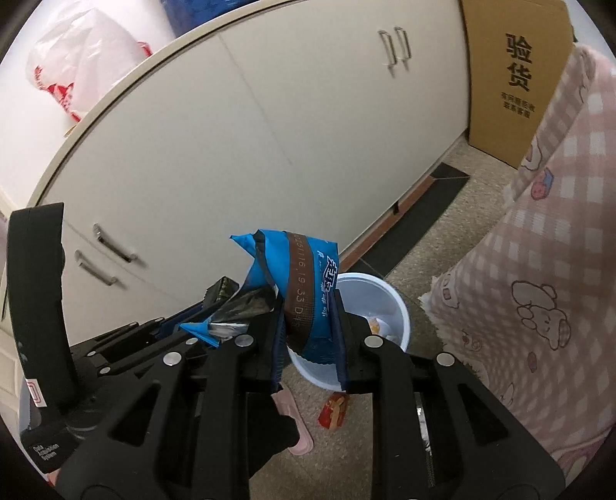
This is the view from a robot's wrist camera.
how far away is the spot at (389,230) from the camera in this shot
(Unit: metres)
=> 0.820
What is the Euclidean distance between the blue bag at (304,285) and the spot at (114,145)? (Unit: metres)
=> 0.349
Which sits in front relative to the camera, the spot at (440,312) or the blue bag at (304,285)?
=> blue bag at (304,285)
